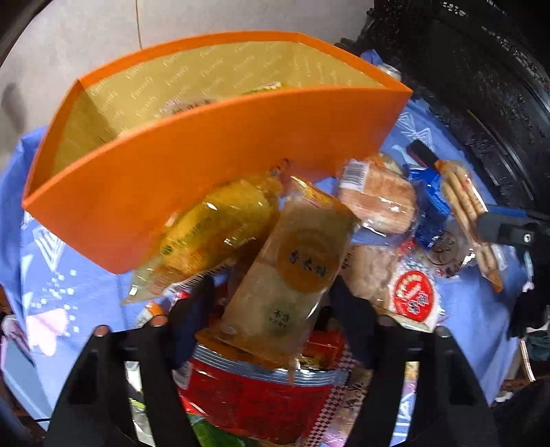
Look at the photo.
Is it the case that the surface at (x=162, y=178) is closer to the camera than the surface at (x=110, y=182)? no
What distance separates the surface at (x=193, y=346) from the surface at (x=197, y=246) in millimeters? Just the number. 49
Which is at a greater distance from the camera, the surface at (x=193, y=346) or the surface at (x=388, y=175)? surface at (x=388, y=175)
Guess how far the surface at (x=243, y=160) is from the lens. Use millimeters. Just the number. 127
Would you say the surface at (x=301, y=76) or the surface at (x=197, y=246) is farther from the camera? surface at (x=301, y=76)
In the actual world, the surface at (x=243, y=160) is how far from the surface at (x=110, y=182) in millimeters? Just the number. 80
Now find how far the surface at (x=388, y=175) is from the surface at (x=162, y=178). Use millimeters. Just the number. 180
